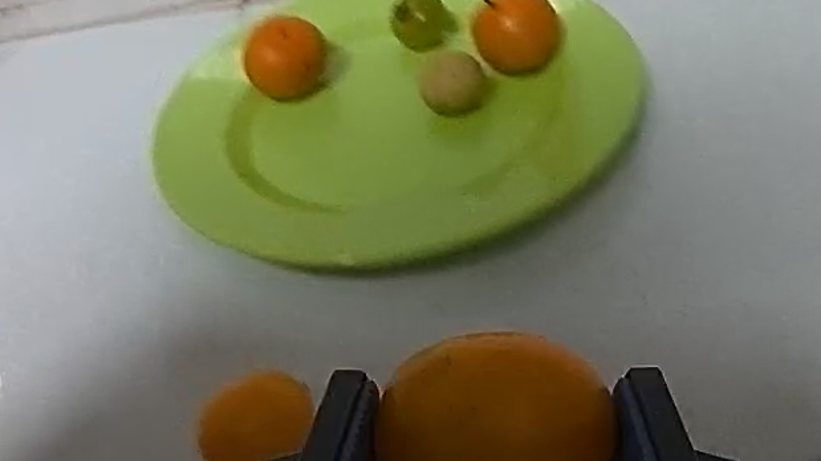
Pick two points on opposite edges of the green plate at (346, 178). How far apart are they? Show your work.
Real span ≈ 21.5 cm
Edge pixels: (156, 181), (640, 55)
Apparent span = √((640 - 156)² + (181 - 55)²) = 500 px
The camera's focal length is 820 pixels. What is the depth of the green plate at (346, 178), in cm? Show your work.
Depth = focal length × real span / apparent span = 820 × 21.5 / 500 = 35.3 cm
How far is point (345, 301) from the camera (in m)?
0.288
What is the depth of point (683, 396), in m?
0.241
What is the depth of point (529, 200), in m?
0.290
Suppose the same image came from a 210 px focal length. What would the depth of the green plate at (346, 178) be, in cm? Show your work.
Depth = focal length × real span / apparent span = 210 × 21.5 / 500 = 9.0 cm
